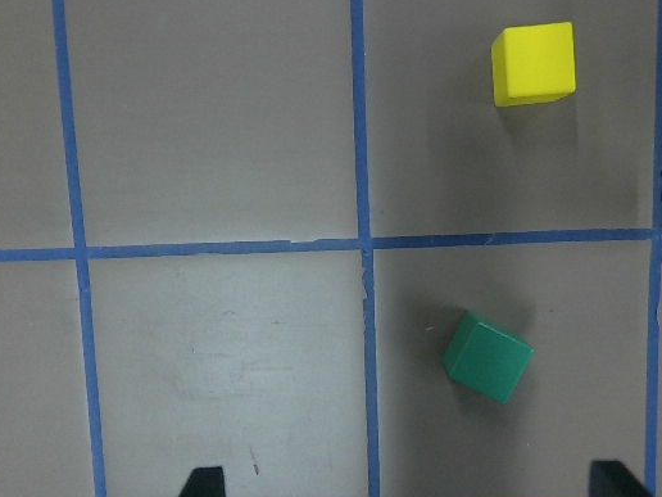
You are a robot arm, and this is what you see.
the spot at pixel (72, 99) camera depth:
19.5 in
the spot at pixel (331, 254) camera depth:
19.5 in
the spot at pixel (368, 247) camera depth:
19.5 in
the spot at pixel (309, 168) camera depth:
19.3 in
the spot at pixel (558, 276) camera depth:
19.2 in
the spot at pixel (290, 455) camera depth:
20.2 in
